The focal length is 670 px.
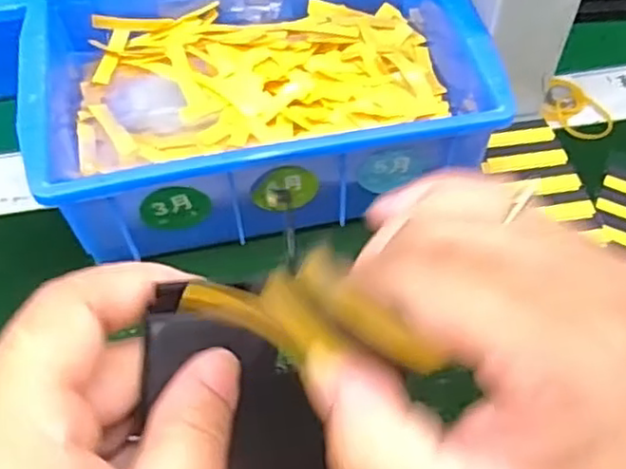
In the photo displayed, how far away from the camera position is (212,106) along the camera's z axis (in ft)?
1.00

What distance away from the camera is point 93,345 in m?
0.16

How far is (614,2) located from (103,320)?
0.38 m

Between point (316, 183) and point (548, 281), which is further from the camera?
point (316, 183)

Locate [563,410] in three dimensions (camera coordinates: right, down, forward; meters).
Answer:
(0.046, 0.033, 0.121)

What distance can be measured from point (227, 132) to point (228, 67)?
1.43 inches

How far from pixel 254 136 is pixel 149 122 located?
0.156 ft

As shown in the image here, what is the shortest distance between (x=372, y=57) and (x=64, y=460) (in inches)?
9.64

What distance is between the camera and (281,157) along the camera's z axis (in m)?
0.27

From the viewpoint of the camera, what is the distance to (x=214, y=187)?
0.907ft

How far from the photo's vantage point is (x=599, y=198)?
329 mm

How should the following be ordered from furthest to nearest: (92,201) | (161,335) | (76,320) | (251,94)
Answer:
(251,94), (92,201), (161,335), (76,320)

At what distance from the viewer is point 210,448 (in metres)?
0.16

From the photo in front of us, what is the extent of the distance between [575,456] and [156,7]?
0.30m

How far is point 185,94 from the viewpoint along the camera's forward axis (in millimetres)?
311

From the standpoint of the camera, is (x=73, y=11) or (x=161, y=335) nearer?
(x=161, y=335)

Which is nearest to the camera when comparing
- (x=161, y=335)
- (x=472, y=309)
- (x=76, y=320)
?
(x=472, y=309)

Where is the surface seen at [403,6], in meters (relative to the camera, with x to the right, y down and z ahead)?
(0.050, -0.126, 0.370)

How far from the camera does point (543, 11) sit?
30.0 cm

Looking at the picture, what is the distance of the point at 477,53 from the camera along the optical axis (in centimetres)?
29.6

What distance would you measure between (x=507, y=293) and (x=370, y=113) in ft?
0.61

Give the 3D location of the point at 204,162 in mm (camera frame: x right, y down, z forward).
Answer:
(-42, -28, 263)
